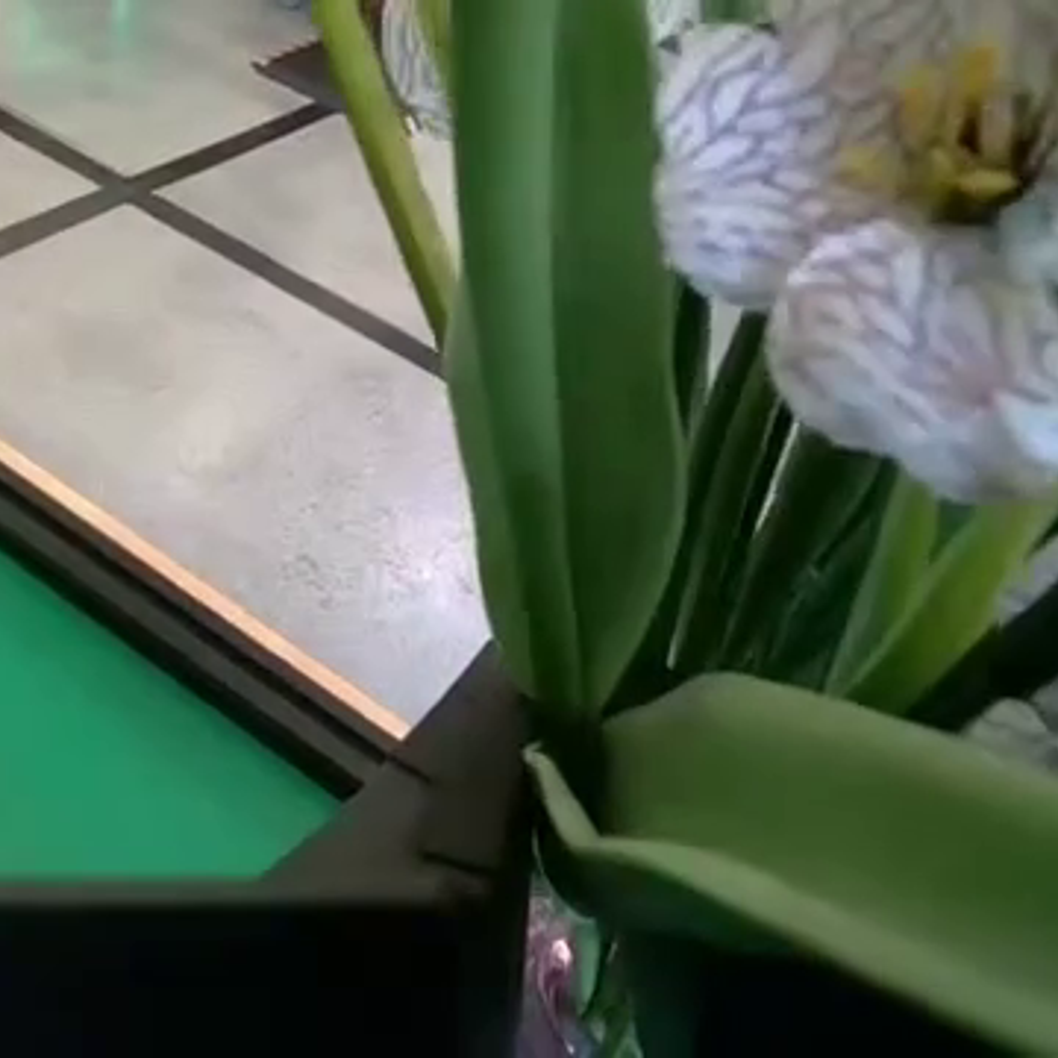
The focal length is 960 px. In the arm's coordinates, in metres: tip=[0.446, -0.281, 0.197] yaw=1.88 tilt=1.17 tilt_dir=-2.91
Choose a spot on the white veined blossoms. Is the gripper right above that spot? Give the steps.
White veined blossoms: pixel (930, 236)
Going straight down, the gripper lands at: (550, 688)
Gap right in the image: about 0.017 m
Gap up in the image: about 0.005 m
Image right, in the arm's axes = (cos(yaw), sin(yaw)) = (cos(1.88), sin(1.88)) = (-0.304, 0.953)
Image up, in the arm's axes = (-sin(yaw), cos(yaw)) = (-0.953, -0.304)
Move = gap right * image right + gap up * image up = 0.017 * (-0.304, 0.953) + 0.005 * (-0.953, -0.304) = (-0.010, 0.015) m
Goal = tip + move = (0.446, -0.281) + (-0.010, 0.015) = (0.436, -0.266) m
Distance to move = sqrt((-0.010)^2 + 0.015^2) = 0.018 m
Lined up (within 0.02 m)? 0.018 < 0.02, so yes
